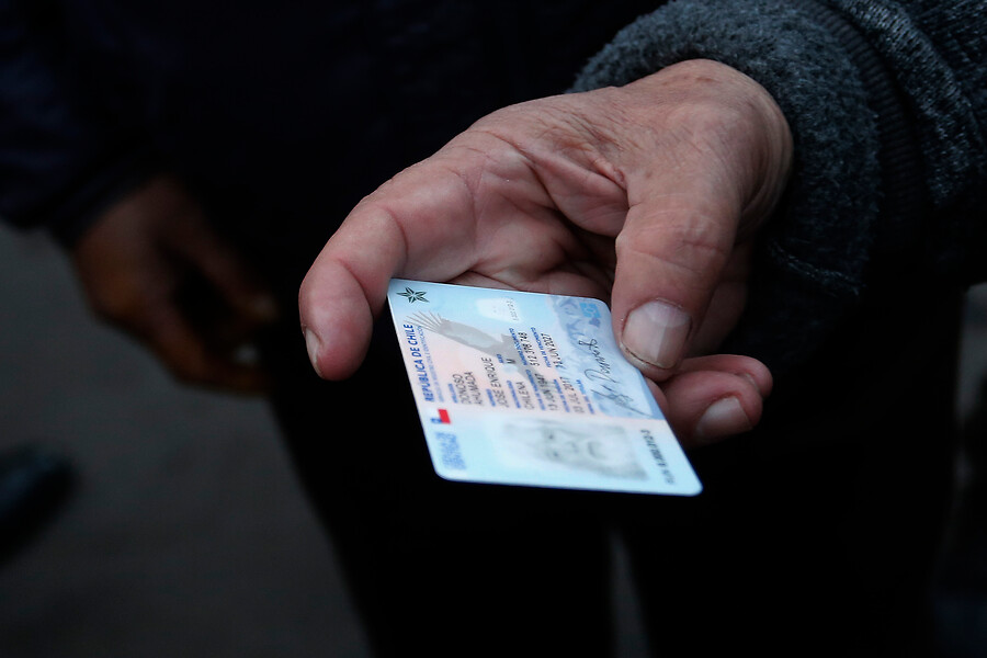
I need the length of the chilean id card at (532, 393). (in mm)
78 millimeters.
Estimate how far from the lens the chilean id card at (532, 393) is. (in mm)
286 millimeters.
